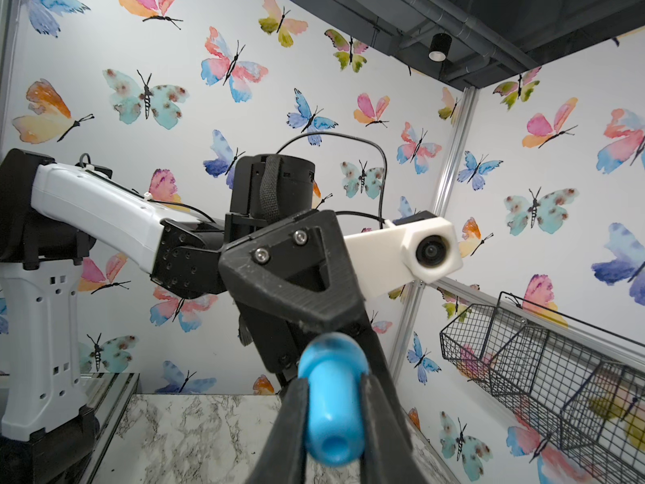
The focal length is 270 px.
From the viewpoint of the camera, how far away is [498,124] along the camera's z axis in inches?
28.32

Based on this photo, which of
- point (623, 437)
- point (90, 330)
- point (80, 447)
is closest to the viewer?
point (80, 447)

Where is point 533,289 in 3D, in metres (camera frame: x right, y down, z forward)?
(0.454, 0.095, 0.573)

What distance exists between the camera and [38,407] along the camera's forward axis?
1.039ft

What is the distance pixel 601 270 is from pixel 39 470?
2.819ft

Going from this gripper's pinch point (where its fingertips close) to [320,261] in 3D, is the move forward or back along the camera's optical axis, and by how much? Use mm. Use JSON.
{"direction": "forward", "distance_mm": 30}

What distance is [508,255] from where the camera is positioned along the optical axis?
2.087 feet

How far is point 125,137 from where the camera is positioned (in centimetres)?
58.5

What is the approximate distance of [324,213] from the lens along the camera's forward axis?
145 mm

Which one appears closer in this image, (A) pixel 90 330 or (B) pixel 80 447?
(B) pixel 80 447

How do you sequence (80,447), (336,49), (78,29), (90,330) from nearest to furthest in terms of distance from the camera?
(80,447) → (78,29) → (90,330) → (336,49)

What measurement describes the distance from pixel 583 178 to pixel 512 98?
0.938 ft

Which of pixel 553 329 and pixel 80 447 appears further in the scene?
pixel 553 329

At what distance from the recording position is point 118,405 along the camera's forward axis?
1.907 ft

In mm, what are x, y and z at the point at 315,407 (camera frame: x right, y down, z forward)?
(-2, 45, 80)

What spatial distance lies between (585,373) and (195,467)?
0.708 meters

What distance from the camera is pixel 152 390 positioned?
2.293 feet

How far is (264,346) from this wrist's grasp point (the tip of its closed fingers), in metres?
0.048

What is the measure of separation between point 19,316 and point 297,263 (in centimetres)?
37.7

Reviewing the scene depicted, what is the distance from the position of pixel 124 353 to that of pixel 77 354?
361 millimetres

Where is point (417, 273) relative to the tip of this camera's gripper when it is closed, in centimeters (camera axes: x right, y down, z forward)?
(5.5, -3.2, 6.8)

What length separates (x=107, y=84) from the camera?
21.85 inches

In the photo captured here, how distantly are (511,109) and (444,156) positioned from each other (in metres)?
0.198

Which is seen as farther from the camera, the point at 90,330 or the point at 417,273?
the point at 90,330

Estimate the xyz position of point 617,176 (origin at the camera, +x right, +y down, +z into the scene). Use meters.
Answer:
(0.534, -0.111, 0.479)

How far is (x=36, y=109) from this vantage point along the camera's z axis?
516 mm

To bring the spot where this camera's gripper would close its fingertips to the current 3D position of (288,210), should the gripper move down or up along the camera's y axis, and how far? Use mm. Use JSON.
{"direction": "up", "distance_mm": 73}
